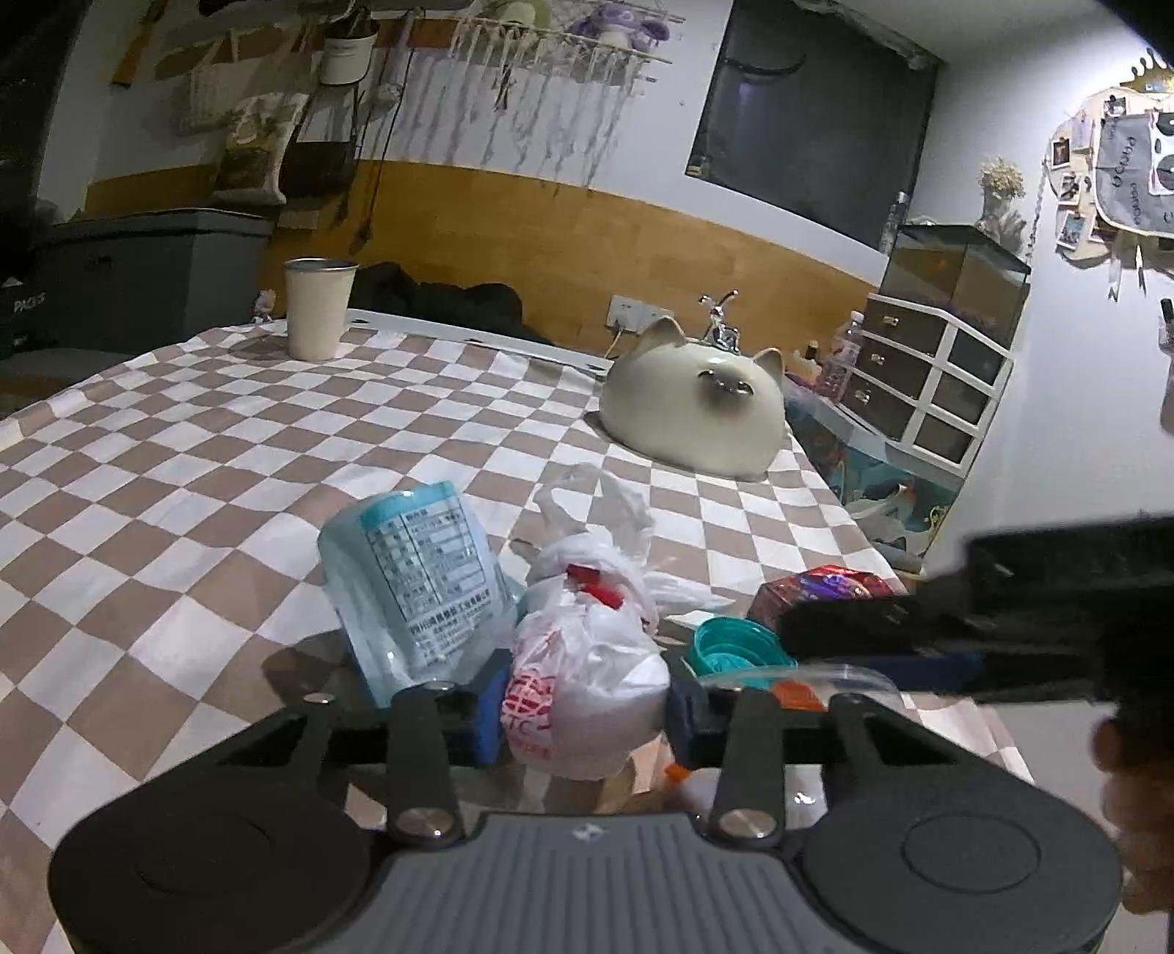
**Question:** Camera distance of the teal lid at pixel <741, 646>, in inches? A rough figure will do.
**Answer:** 10 in

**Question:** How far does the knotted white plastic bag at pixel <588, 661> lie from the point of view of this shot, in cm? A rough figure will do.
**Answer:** 12 cm

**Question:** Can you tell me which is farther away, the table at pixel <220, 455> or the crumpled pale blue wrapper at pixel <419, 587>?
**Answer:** the table

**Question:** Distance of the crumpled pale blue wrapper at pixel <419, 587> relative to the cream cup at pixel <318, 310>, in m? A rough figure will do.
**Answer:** 0.46 m

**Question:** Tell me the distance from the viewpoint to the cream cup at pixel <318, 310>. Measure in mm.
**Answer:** 482 mm

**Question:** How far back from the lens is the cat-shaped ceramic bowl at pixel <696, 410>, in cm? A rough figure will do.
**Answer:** 45 cm

